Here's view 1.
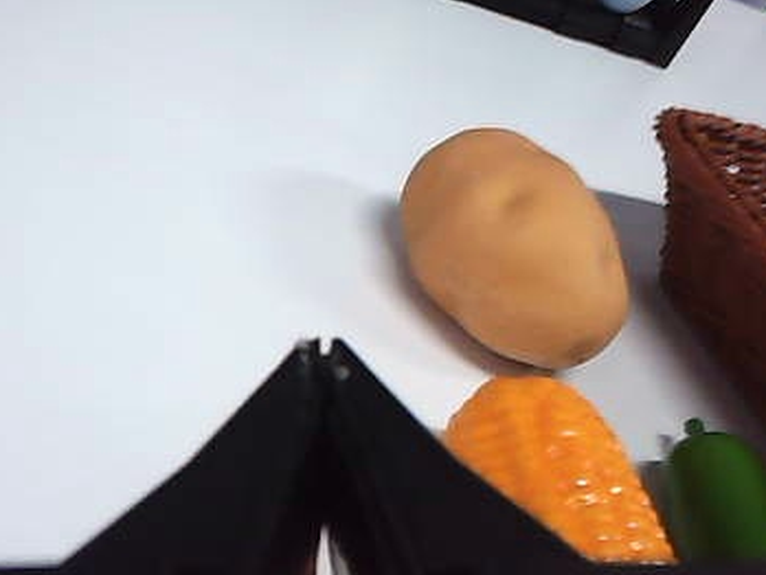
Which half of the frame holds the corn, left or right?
right
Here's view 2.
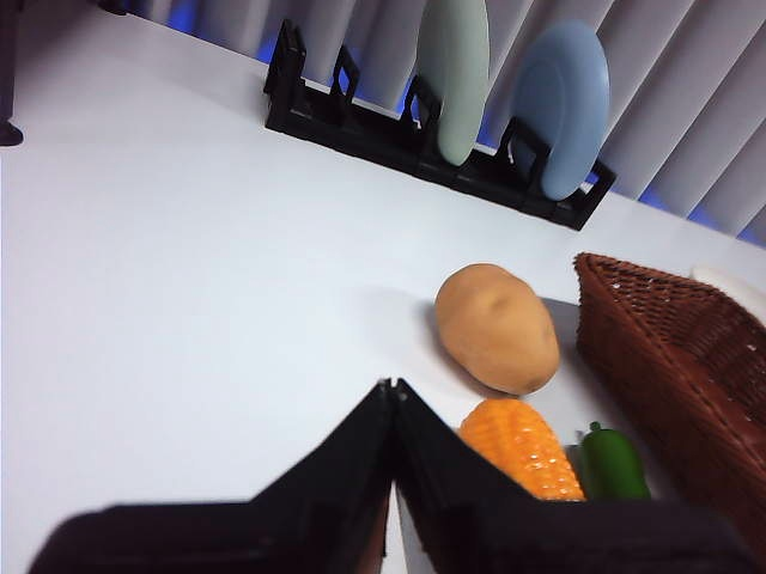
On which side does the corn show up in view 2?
right
